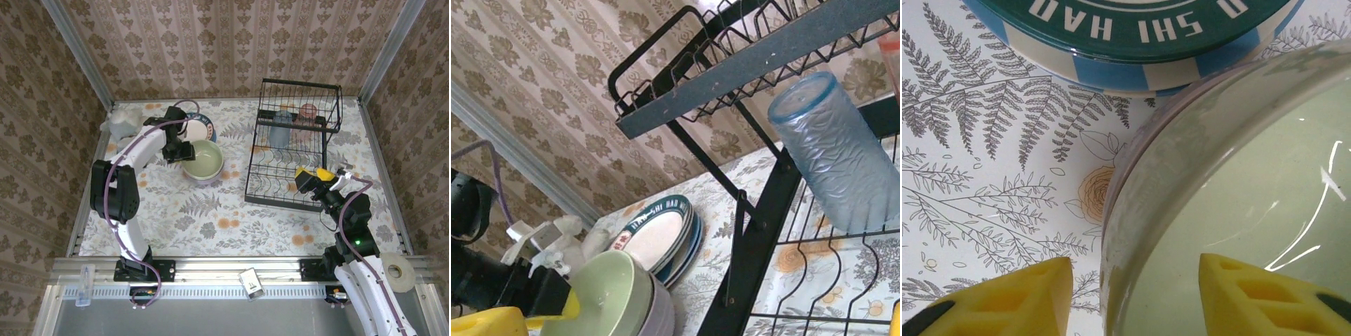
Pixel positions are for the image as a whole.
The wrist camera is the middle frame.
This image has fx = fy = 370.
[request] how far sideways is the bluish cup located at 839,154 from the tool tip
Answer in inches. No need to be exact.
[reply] 5 in right
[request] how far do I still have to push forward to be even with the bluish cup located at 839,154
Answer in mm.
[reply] Around 233 mm
